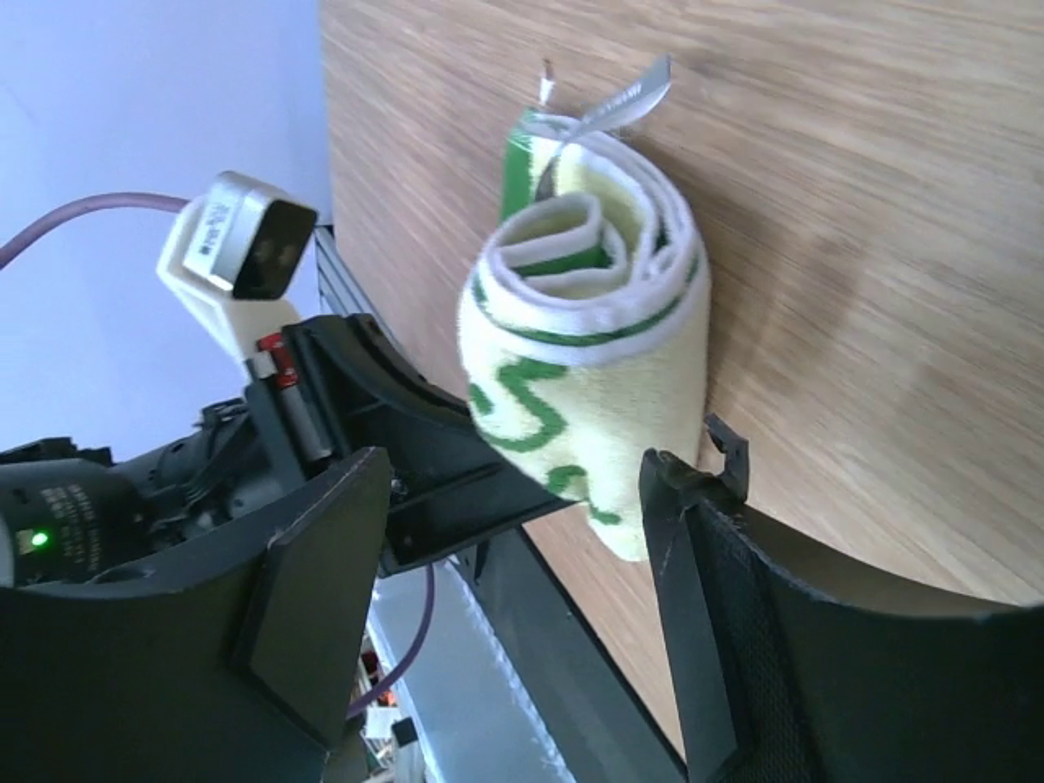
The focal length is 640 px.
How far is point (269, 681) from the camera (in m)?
0.08
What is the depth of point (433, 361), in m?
0.43
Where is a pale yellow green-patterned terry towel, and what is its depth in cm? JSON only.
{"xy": [548, 333], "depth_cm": 16.1}
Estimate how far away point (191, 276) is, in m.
0.23
